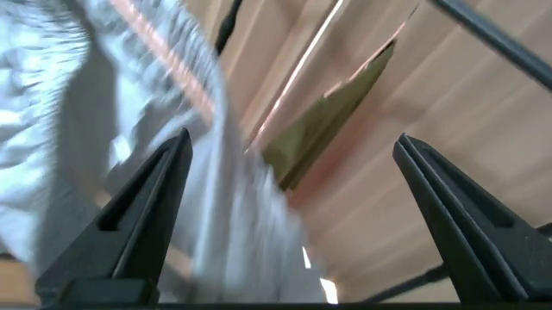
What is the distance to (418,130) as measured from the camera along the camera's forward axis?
0.705 m
